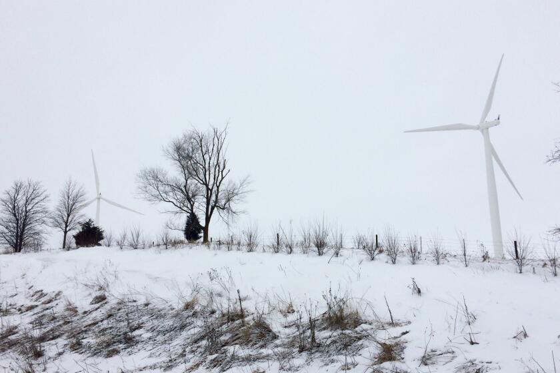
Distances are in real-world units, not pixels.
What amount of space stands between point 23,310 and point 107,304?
316cm

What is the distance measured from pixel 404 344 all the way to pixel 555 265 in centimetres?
554

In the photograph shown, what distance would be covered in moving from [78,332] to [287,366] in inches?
225

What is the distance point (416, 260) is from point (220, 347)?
693cm

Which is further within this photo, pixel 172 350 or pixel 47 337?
pixel 47 337

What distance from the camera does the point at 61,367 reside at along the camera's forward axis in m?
5.50

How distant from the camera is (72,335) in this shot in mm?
6848

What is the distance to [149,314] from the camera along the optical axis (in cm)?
756

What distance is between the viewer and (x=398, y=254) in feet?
33.9

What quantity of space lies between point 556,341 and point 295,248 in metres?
9.40

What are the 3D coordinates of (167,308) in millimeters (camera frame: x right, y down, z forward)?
(-3096, 3333, 7824)

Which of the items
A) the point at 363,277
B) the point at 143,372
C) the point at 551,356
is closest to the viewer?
the point at 551,356

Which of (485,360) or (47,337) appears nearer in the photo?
(485,360)

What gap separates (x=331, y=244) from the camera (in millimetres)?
11969

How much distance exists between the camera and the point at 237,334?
5.80 metres

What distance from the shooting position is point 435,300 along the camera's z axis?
6.14 metres

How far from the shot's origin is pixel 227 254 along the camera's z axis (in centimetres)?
1271

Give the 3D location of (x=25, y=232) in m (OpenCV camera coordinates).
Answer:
(-30.64, 5.49, 34.31)

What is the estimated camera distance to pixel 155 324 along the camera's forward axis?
6980mm

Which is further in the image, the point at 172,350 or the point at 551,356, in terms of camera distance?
the point at 172,350

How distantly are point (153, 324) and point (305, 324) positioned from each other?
3.82 metres

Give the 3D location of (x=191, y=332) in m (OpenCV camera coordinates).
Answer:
(-1.96, 3.21, 6.29)

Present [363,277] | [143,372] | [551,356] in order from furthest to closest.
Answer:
[363,277]
[143,372]
[551,356]
